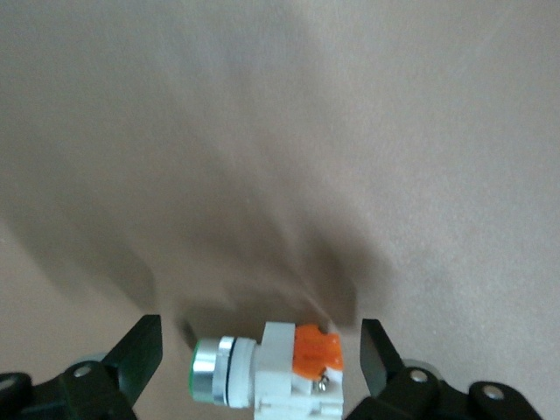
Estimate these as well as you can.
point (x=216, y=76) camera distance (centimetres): 14
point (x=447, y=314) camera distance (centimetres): 15
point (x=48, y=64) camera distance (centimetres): 14
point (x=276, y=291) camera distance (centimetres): 15
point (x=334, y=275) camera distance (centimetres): 15
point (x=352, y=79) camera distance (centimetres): 13
